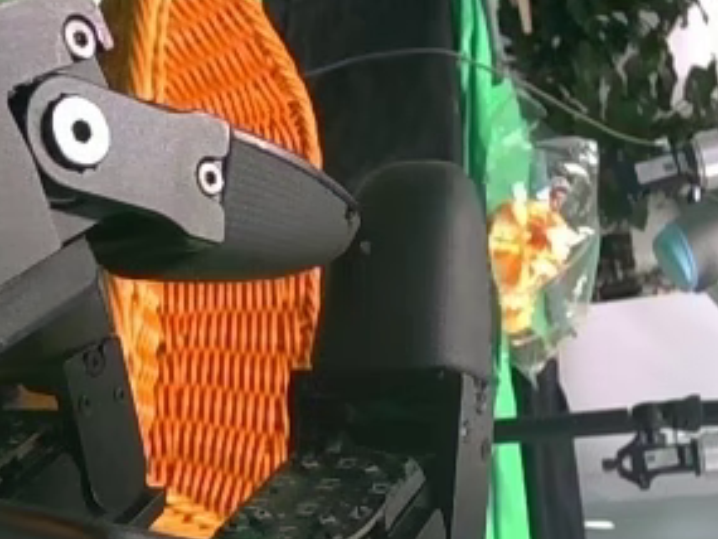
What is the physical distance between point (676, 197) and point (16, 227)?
1305 millimetres

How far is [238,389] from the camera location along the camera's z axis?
1.648 ft

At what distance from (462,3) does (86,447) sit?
3.700ft

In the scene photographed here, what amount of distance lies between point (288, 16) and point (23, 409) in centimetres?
114.1

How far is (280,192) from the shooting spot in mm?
141

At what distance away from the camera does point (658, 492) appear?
159.6 cm

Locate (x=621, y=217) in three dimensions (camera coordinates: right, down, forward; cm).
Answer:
(34.7, -6.7, 132.7)

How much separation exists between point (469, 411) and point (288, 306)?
387mm

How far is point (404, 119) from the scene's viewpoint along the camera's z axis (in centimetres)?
114.8

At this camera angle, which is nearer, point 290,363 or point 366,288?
point 366,288

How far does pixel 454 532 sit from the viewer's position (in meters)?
0.144

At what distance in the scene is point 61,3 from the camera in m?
0.113

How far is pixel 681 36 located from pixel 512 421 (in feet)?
13.649

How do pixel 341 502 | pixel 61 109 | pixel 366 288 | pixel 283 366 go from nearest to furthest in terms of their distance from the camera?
pixel 61 109, pixel 341 502, pixel 366 288, pixel 283 366

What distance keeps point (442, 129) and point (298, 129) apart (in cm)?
57.4

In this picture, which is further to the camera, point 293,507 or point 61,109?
point 293,507

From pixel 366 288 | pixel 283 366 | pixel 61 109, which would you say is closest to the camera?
pixel 61 109

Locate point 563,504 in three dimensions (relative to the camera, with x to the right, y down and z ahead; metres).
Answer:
(0.274, 0.317, 1.299)

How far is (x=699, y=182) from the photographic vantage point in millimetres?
1277

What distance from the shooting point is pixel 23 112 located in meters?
0.107

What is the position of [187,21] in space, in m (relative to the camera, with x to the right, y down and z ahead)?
(-0.083, -0.119, 0.488)

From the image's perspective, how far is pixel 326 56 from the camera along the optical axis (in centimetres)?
121.5

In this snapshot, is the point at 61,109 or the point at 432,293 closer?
the point at 61,109
